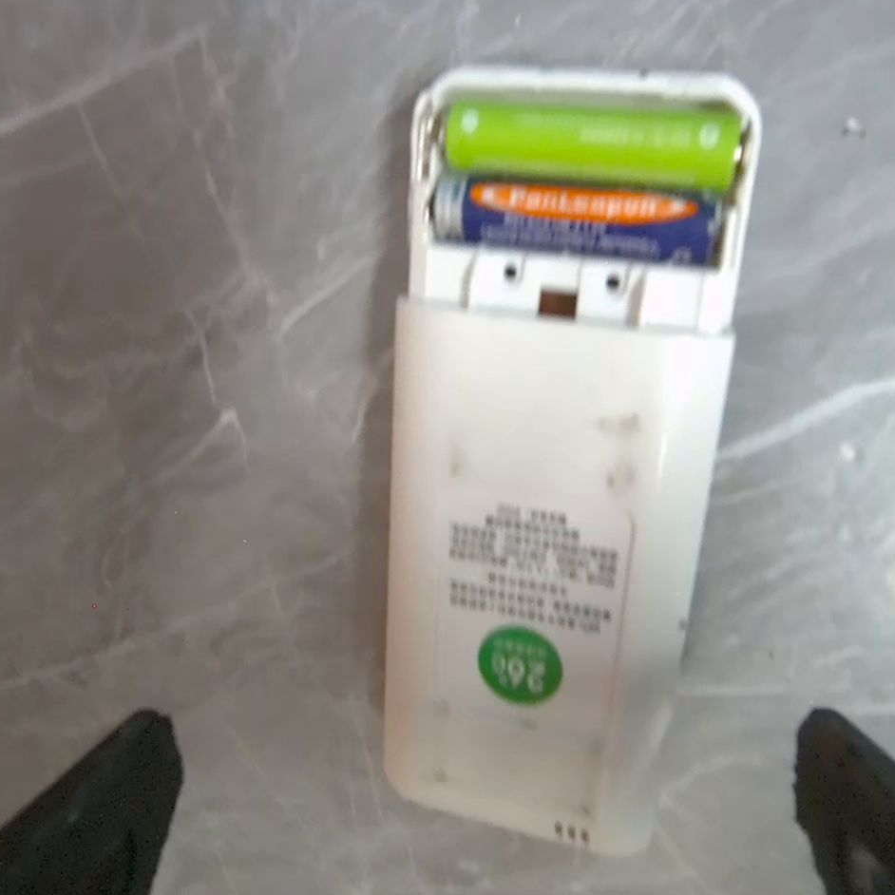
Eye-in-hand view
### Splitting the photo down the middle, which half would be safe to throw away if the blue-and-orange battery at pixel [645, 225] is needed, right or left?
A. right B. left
B.

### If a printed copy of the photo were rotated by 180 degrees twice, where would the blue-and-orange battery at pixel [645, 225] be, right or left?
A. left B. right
B.

